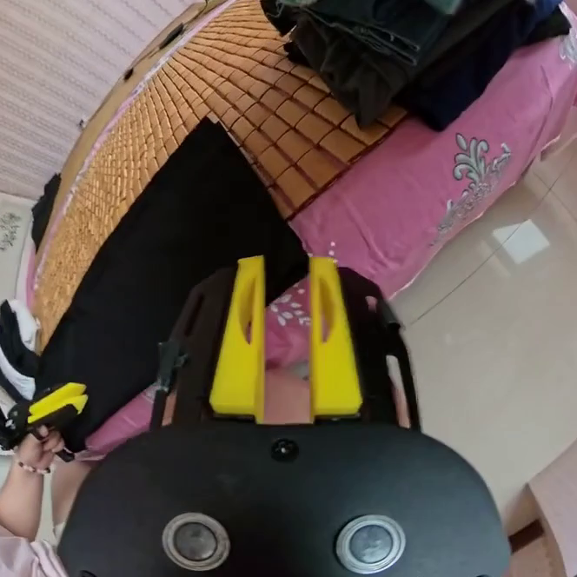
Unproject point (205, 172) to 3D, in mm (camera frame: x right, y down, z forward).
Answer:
(-112, -153, 293)

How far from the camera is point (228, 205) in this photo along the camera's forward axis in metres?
0.270

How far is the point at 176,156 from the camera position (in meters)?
0.325

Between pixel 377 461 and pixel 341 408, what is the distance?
19mm

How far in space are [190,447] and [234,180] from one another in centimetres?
28.0

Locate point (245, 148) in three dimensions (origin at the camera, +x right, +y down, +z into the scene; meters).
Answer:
(-0.055, -0.175, 0.273)

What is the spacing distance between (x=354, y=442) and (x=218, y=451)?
0.030 m

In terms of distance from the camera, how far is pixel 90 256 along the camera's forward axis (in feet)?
1.608

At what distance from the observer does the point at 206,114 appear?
1.106 feet

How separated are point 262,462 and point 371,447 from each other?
0.024m

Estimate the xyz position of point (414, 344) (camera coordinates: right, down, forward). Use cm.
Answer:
(36.2, 16.8, 64.9)

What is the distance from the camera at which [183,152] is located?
0.318 m

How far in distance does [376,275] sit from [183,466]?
22.4 centimetres

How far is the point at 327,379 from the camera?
0.226ft

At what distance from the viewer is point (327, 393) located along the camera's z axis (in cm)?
6.6

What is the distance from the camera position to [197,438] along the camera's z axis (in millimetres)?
49

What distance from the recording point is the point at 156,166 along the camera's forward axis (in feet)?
1.252
